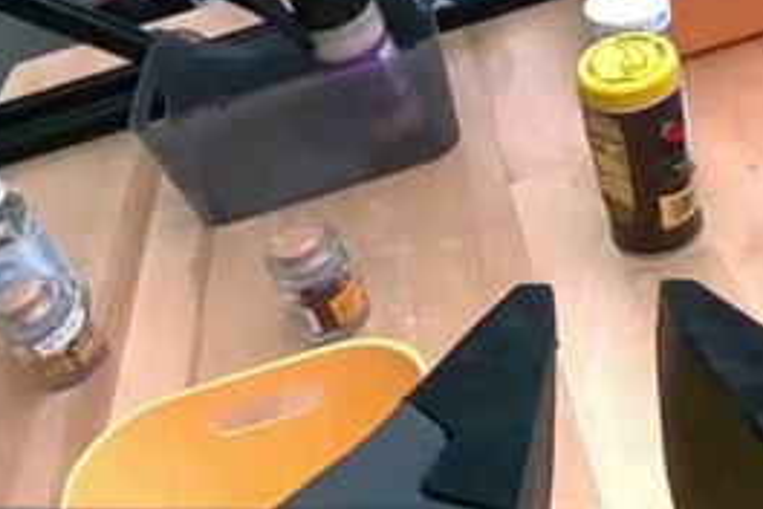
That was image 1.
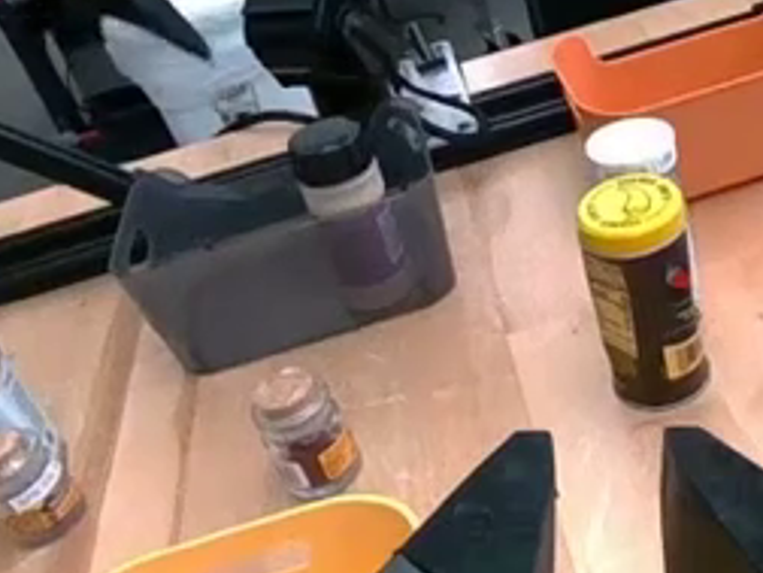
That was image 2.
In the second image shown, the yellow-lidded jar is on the right.
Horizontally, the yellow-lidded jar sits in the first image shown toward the right.
